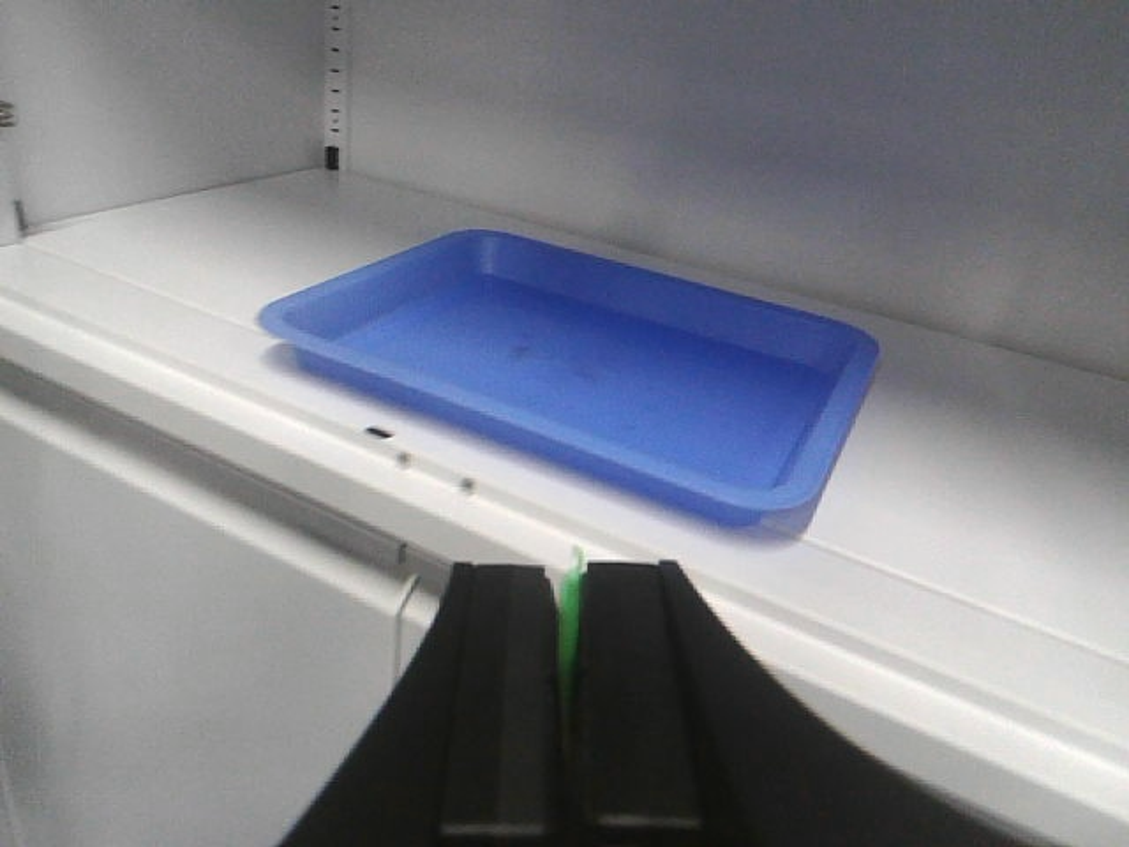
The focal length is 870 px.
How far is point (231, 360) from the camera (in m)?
0.512
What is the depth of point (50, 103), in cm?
64.9
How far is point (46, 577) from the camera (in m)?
0.608
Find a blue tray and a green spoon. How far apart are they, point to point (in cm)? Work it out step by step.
Blue tray: pixel (583, 360), depth ~ 56.0 cm
Green spoon: pixel (572, 620), depth ~ 10.3 cm
Gap in the image plane ~ 5.1 cm
Depth gap = 56.0 - 10.3 = 45.7 cm
Total distance = sqrt(gap in the image plane**2 + depth gap**2) = sqrt(5.1**2 + 45.7**2) = 46.0 cm
